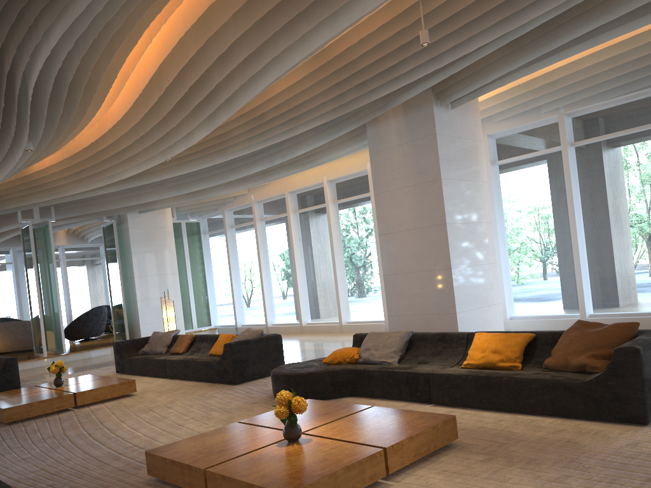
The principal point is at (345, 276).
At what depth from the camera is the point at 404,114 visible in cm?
813

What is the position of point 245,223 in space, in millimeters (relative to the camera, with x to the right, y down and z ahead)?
(-2716, -1446, 15319)

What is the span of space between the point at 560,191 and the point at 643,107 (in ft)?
5.58

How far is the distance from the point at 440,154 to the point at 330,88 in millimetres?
1742

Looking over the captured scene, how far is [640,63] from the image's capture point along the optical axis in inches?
300

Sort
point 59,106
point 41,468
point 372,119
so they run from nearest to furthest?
point 41,468, point 59,106, point 372,119

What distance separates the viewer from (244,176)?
1225 centimetres

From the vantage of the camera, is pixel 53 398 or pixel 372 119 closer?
pixel 53 398

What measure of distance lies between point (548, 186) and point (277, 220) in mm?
7179

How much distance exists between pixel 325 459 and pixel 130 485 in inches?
61.9

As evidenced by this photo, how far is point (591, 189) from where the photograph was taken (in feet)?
29.5

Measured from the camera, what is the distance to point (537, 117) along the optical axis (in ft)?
30.4

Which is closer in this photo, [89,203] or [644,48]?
[644,48]

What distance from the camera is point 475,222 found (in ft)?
27.3

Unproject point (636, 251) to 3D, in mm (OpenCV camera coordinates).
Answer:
(4441, -375, 8602)

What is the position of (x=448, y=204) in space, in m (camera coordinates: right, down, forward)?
(1.44, -1.01, 7.86)

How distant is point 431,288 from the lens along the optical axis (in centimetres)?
805

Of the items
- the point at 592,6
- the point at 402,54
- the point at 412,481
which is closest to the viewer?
the point at 412,481

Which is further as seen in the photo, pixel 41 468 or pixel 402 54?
pixel 402 54

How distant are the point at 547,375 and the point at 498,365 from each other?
580 mm

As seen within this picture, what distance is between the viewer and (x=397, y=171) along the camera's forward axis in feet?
27.2

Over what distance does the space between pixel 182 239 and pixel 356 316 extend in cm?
622

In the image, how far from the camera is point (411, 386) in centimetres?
548
